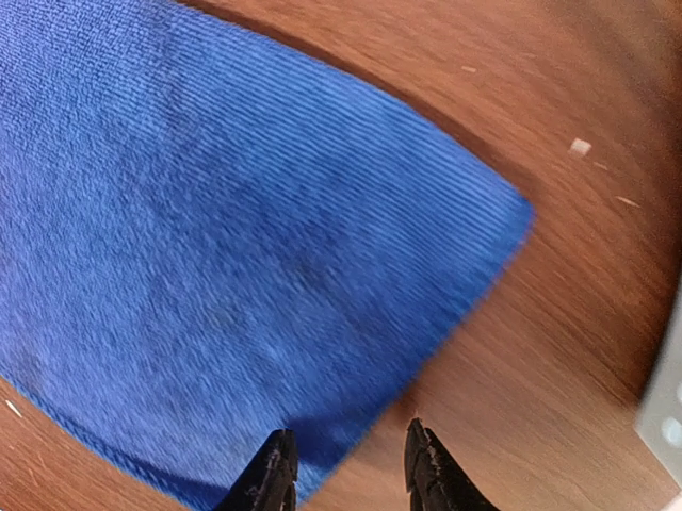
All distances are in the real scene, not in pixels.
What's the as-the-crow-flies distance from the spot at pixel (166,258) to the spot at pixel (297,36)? 2.5 in
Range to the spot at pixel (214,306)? 3.5 in
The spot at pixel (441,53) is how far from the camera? 2.9 in
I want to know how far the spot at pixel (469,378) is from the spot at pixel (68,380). 5.2 in
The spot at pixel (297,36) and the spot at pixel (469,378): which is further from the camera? the spot at pixel (469,378)
